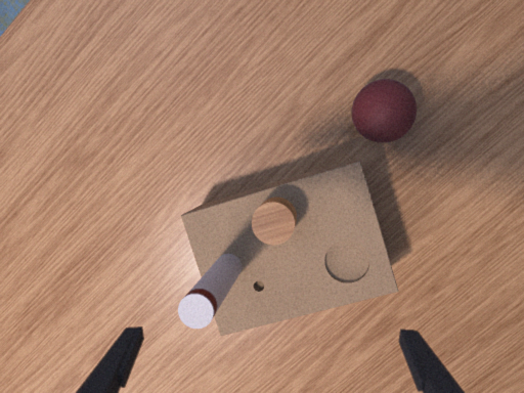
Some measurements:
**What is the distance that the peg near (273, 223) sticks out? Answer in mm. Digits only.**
21

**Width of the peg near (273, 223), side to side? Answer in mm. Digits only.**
22

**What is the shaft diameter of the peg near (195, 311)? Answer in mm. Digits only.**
15

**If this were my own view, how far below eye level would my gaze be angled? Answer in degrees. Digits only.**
80

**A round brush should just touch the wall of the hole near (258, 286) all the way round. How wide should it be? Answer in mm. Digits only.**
6

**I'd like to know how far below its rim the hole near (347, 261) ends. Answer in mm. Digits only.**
3

